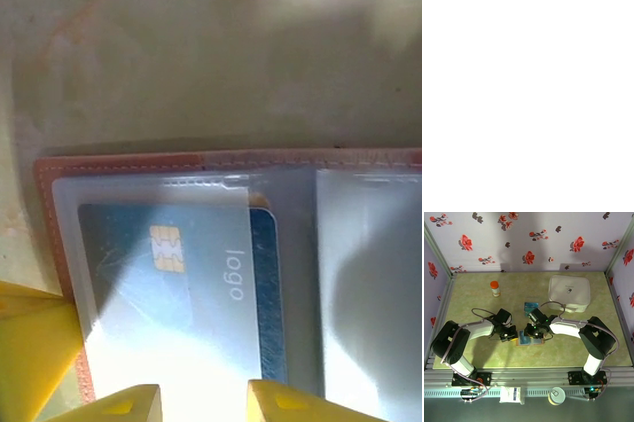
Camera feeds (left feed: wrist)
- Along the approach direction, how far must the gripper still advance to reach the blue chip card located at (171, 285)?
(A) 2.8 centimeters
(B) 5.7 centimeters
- A
